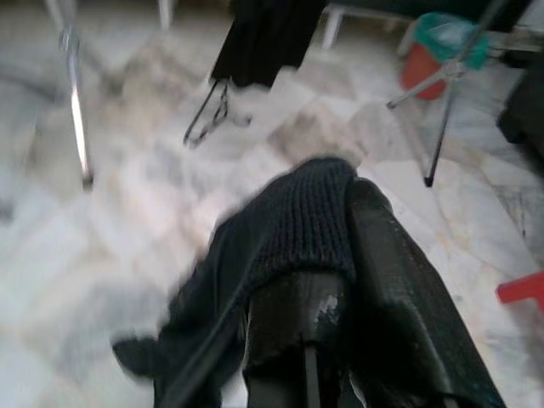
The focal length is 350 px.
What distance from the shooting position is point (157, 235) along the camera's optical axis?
2.927 ft

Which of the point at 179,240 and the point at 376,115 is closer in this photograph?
the point at 179,240

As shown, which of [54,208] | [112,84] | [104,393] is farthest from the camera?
[112,84]

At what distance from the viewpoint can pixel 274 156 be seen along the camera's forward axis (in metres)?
1.113

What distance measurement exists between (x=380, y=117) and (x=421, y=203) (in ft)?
1.337

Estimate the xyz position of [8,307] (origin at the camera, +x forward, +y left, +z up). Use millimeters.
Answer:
(747, 581, -236)

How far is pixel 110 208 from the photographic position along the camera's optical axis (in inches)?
36.06

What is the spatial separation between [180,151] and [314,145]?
0.443 metres

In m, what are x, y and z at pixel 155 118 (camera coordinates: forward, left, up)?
(1.142, 0.393, 0.272)

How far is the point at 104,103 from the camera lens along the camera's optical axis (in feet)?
3.775

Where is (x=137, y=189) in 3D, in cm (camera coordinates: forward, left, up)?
(96.3, 38.2, 2.7)

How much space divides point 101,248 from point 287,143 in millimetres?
651

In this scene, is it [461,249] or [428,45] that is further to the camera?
[428,45]

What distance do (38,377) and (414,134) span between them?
1323mm

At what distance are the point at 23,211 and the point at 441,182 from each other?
4.128 feet

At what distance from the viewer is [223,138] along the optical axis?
3.701 feet

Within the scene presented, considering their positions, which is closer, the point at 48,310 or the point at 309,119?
the point at 48,310

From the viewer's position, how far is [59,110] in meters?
1.100

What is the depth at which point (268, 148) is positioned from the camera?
3.718 feet

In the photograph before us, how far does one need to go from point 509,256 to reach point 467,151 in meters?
0.441

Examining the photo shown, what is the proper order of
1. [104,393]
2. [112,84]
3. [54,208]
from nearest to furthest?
[104,393]
[54,208]
[112,84]

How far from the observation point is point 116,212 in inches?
35.95

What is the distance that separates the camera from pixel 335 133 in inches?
48.27
